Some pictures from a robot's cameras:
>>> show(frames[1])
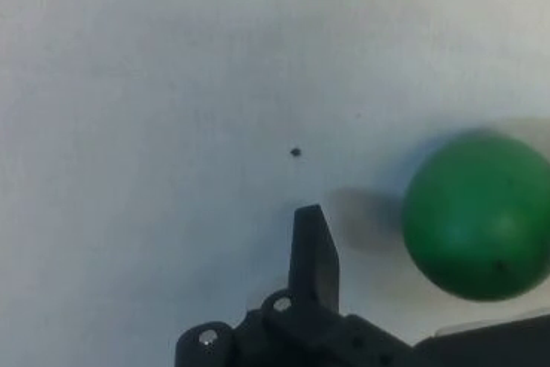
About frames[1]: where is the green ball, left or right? right
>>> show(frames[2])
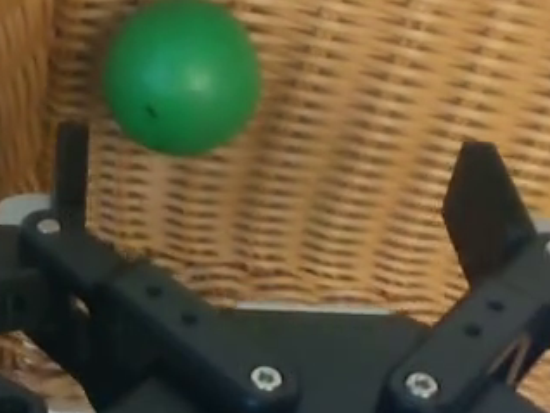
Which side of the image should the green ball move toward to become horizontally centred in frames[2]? right
